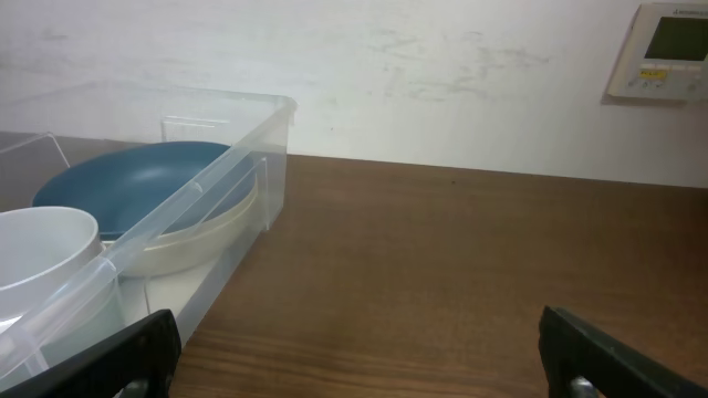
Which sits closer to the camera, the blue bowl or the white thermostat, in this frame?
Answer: Closer: the blue bowl
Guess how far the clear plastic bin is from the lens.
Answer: 33.0 centimetres, roughly.
